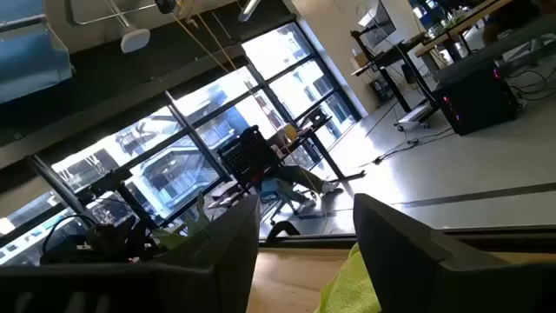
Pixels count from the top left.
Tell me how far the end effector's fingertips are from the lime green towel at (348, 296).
The lime green towel at (348, 296) is 326 millimeters away.
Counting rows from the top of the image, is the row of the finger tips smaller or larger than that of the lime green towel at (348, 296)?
The row number is smaller for the finger tips.
